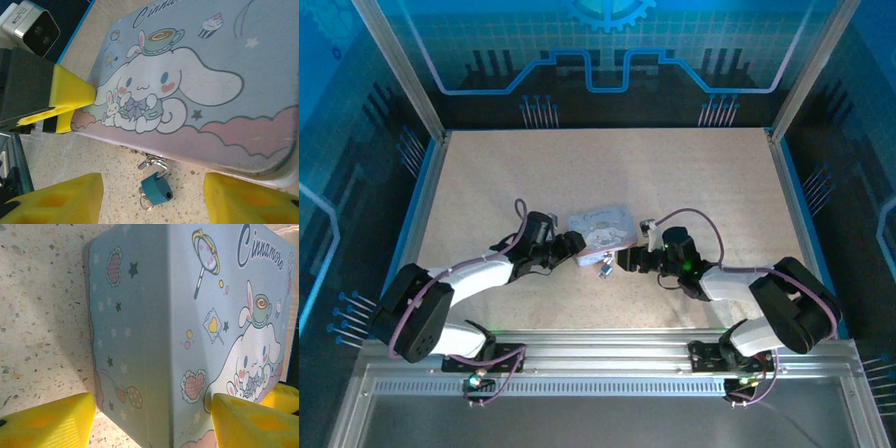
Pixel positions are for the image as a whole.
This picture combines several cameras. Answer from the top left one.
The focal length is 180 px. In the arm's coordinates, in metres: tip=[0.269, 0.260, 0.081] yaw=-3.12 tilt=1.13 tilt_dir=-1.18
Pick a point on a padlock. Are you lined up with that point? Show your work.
Padlock: pixel (156, 188)
Where the gripper would land if it went straight down: (153, 181)
Offset right in the picture ≈ -0.034 m
Offset up in the picture ≈ 0.007 m, ignoring height (the point only appears below the landing spot because of the viewpoint)
Picture right, in the arm's axes = (cos(yaw), sin(yaw)) = (cos(-3.12), sin(-3.12)) = (-1.000, -0.022)
Picture up, in the arm's axes = (-sin(yaw), cos(yaw)) = (0.022, -1.000)
Move = offset right × picture right + offset up × picture up = -0.034 × (-1.000, -0.022) + 0.007 × (0.022, -1.000) = (0.034, -0.006) m
New position = tip + move = (0.269, 0.260) + (0.034, -0.006) = (0.303, 0.254) m
Length of the move = √(0.034² + (-0.006)²) = 0.035 m
Lined up (within 0.02 m)? 0.035 ≥ 0.02, so no
